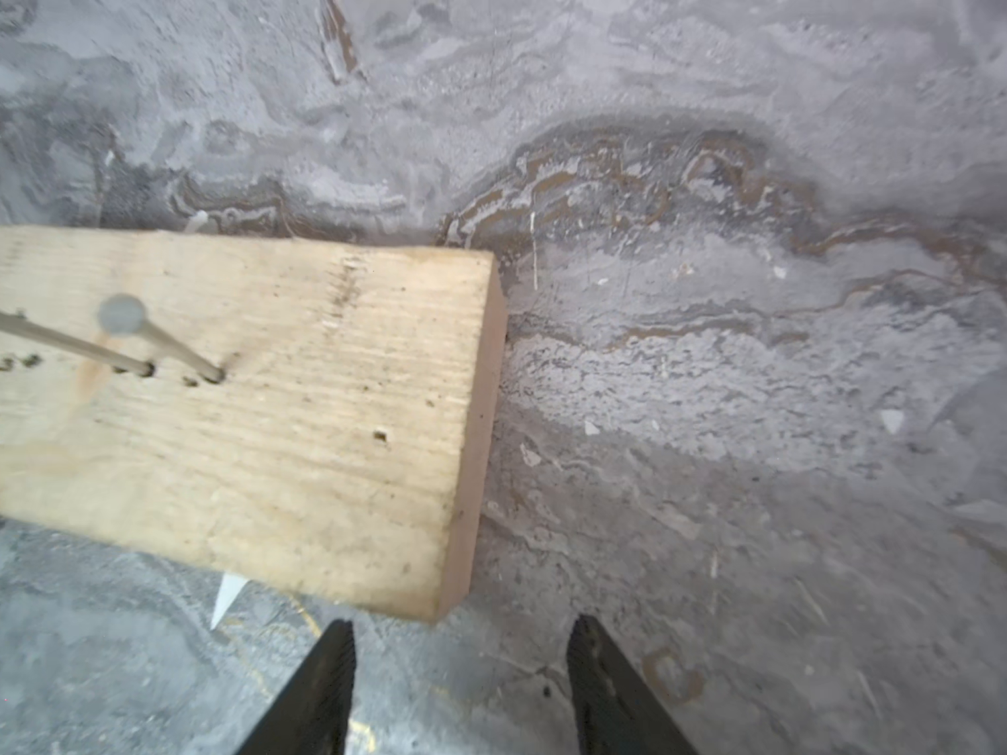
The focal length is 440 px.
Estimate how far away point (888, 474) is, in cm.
11.5
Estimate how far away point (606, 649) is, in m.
0.082
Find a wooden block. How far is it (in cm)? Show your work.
Pixel: (304, 475)
Edge pixels: (151, 551), (198, 235)
Span in pixels = sqrt((198 - 151)^2 + (551 - 235)^2) = 319 px
Actual span: about 8.1 cm
Distance from the camera = focal length * actual span / span in pixels = 440 * 8.1 / 319 = 11.2 cm
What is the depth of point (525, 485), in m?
0.133
